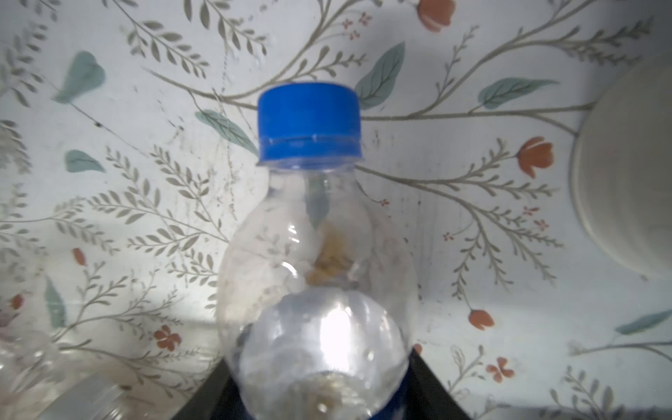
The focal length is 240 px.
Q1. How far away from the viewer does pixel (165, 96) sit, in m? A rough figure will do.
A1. 0.12 m

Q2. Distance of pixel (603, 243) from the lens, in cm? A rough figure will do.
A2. 10 cm

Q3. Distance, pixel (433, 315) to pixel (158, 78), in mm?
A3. 173 mm

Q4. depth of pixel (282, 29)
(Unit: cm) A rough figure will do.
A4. 11 cm

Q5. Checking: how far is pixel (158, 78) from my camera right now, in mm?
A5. 116 mm

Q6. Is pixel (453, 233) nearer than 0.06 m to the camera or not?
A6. nope

